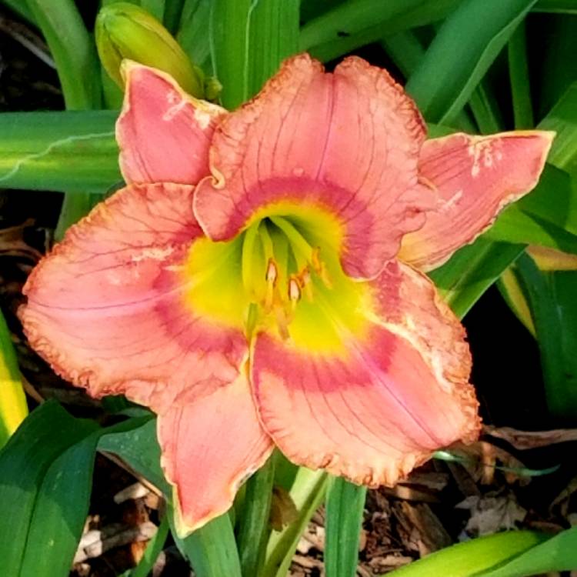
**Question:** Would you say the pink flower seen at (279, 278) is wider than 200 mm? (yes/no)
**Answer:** No

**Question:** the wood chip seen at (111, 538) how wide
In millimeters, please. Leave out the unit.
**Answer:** 7

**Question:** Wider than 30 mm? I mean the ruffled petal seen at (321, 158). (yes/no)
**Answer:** Yes

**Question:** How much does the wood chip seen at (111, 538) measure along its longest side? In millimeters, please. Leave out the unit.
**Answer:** 27

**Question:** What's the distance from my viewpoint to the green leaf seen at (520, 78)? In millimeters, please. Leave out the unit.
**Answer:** 532

